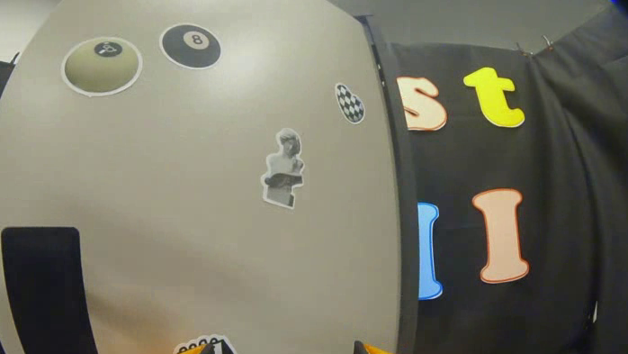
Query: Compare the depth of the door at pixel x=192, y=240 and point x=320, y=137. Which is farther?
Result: point x=320, y=137
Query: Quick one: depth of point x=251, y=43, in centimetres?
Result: roughly 20.1 centimetres
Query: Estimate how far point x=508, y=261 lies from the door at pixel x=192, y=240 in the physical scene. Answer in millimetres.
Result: roughly 819 millimetres
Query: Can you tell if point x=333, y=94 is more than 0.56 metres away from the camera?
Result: no
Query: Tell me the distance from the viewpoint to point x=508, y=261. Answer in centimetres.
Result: roughly 64.0 centimetres
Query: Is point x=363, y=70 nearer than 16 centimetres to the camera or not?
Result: no
